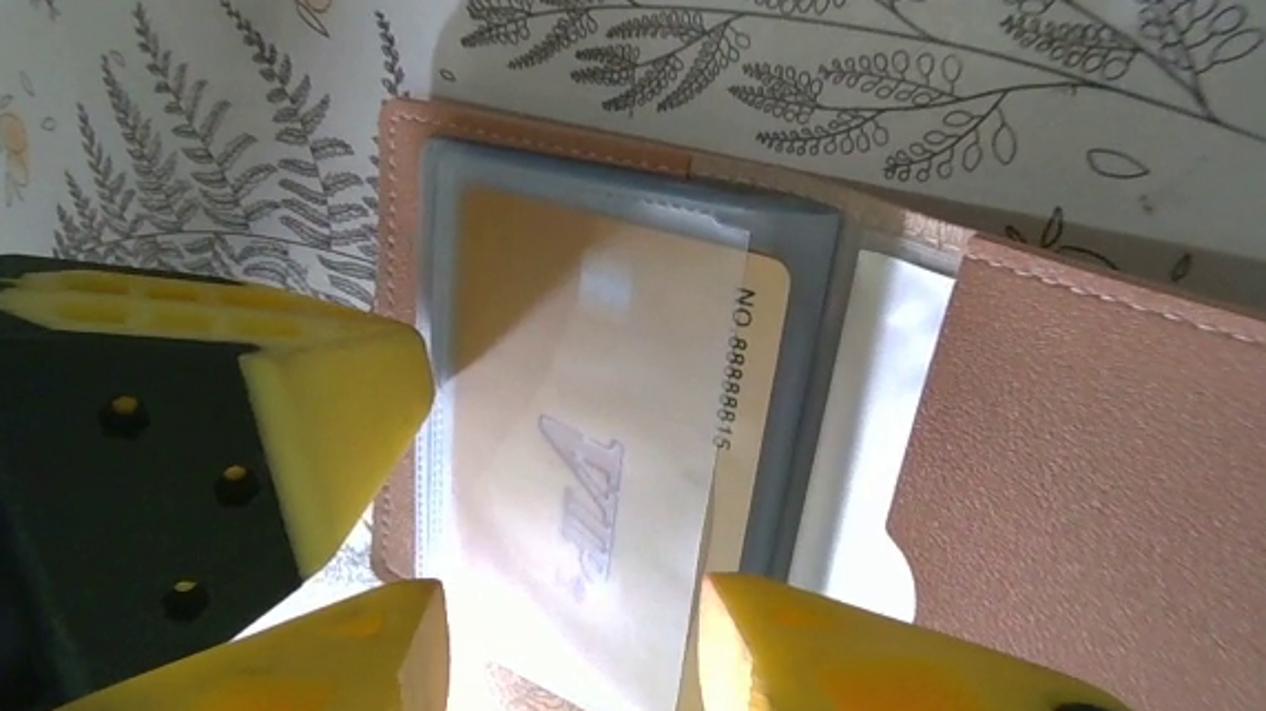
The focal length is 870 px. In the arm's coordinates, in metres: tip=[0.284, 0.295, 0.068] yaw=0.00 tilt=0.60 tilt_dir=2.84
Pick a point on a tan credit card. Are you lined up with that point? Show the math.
Tan credit card: pixel (611, 421)
Spot straight below the gripper: (724, 465)
Gap right in the picture ~ -0.019 m
Gap up in the picture ~ 0.003 m
Picture right, in the arm's axes = (cos(yaw), sin(yaw)) = (cos(0.00), sin(0.00)) = (1.000, 0.000)
Picture up, in the arm's axes = (-sin(yaw), cos(yaw)) = (0.000, 1.000)
Move = gap right * picture right + gap up * picture up = -0.019 * (1.000, 0.000) + 0.003 * (0.000, 1.000) = (-0.019, 0.003) m
New position = tip + move = (0.284, 0.295) + (-0.019, 0.003) = (0.265, 0.298) m
Distance to move = sqrt((-0.019)**2 + 0.003**2) = 0.019 m
Lined up (within 0.02 m)? 0.019 < 0.02, so yes
